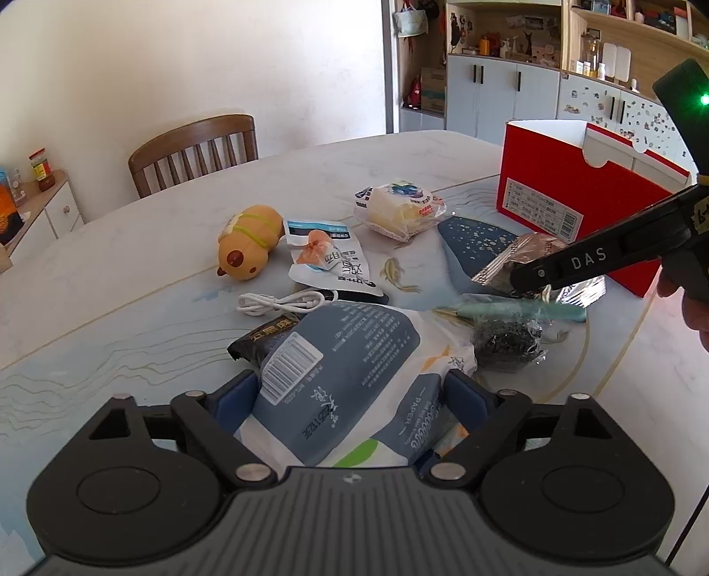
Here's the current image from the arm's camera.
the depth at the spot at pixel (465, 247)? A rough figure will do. Roughly 31 cm
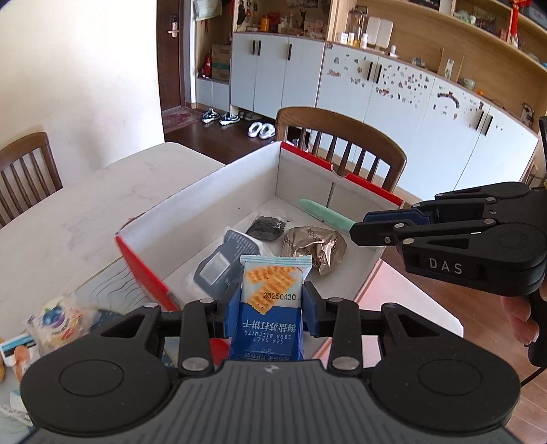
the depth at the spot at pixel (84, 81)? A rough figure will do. Roughly 74 cm
